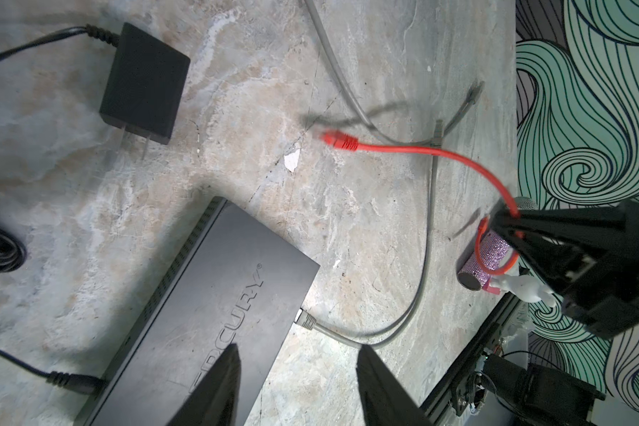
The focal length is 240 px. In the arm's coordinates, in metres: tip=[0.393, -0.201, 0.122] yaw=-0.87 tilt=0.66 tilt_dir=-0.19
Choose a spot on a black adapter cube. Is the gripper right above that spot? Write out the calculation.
Black adapter cube: at (141, 99)
Going straight down, the gripper lands at: (228, 286)
Offset right in the image: about -0.046 m
Offset up in the image: about 0.110 m
Image right, in the arm's axes = (cos(yaw), sin(yaw)) = (cos(-0.87), sin(-0.87)) = (0.645, -0.764)
Image up, in the arm's axes = (-sin(yaw), cos(yaw)) = (0.764, 0.645)
Move = offset right * image right + offset up * image up = -0.046 * (0.645, -0.764) + 0.110 * (0.764, 0.645) = (0.054, 0.106) m
Target = tip + move = (0.393, -0.201) + (0.054, 0.106) = (0.447, -0.095) m
Length of the move = sqrt(0.054^2 + 0.106^2) = 0.119 m
Lined up (within 0.02 m)? 0.119 >= 0.02, so no
